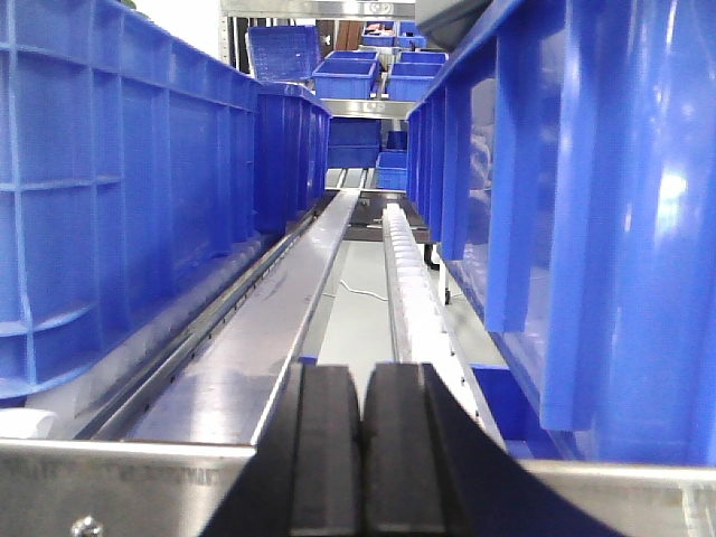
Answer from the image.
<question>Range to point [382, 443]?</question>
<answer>I'd estimate 8.3 cm.</answer>
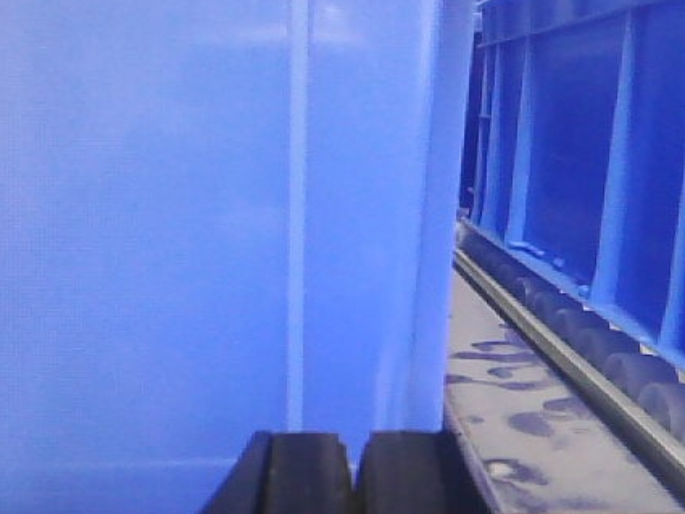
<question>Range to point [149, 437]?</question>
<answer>I'd estimate 19.9 cm.</answer>
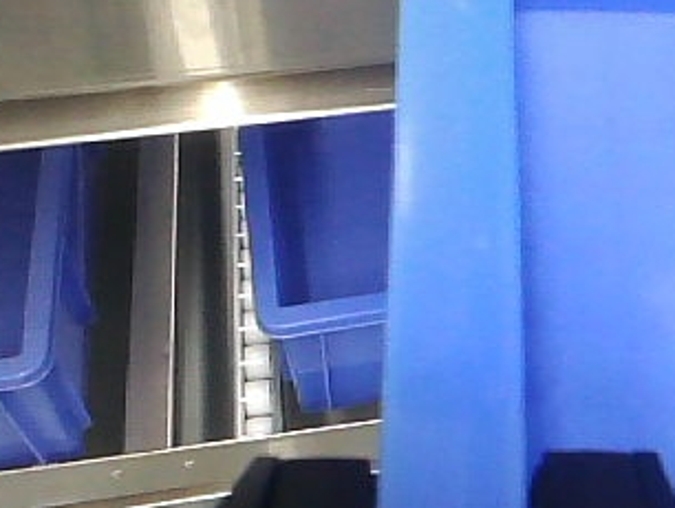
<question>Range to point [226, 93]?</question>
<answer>I'd estimate 49.1 cm.</answer>
